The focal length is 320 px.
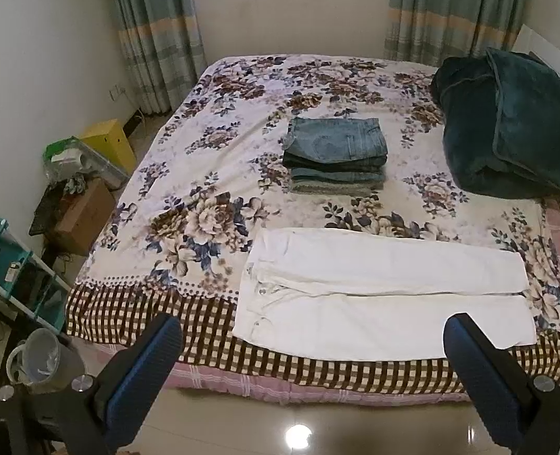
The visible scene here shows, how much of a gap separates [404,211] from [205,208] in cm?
66.4

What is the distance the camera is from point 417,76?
1.524 meters

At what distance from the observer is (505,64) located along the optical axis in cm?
92.6

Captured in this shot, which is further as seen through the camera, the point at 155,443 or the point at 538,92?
the point at 155,443

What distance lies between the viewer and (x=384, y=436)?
0.944 metres

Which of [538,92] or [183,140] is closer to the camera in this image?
[538,92]

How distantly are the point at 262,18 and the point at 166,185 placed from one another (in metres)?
1.453

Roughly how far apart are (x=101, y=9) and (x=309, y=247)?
88.82 inches

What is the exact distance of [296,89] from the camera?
1501 mm

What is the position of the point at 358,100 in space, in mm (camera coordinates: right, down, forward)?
(367, -604, 1398)

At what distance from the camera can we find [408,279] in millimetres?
829

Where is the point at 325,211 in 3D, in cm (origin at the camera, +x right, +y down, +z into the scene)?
(14.4, -5.1, 101.7)

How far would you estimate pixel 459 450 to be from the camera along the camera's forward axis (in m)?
0.847

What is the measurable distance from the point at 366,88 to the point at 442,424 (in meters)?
1.565

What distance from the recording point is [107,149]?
70.49 inches

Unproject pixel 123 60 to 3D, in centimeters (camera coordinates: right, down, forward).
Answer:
(-128.1, -130.2, 205.9)

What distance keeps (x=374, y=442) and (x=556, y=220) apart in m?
1.113

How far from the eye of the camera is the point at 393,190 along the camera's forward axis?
1048 millimetres

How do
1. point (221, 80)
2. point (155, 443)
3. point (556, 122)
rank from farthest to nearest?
point (221, 80)
point (155, 443)
point (556, 122)

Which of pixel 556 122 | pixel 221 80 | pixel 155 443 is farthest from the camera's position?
pixel 221 80

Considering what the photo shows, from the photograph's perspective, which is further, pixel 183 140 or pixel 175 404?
pixel 183 140

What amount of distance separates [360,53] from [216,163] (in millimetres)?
1404

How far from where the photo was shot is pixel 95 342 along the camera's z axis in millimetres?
838
